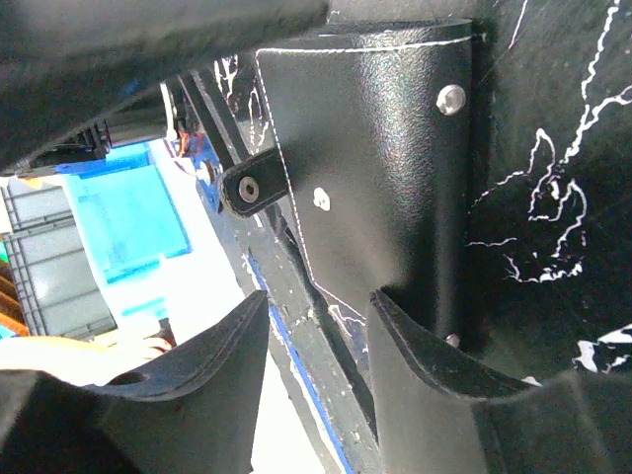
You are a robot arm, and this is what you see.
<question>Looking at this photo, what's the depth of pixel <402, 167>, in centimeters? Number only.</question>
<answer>11.1</answer>
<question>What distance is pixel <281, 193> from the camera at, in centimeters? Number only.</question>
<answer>17.3</answer>
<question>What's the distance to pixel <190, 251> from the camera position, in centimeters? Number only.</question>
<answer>52.6</answer>
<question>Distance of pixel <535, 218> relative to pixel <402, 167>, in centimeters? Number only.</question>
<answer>3.4</answer>
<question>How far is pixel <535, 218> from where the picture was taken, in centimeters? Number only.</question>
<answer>10.0</answer>
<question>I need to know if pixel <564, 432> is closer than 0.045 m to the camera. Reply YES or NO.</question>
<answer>YES.</answer>
